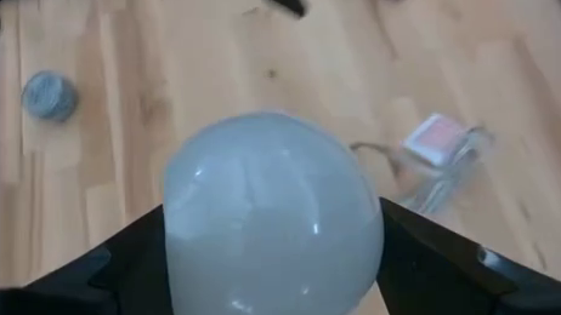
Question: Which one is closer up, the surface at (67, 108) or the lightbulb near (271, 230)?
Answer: the lightbulb near (271, 230)

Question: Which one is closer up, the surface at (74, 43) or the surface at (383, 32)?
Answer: the surface at (383, 32)

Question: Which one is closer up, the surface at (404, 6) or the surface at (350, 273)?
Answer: the surface at (350, 273)

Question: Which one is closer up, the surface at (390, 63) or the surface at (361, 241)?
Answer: the surface at (361, 241)

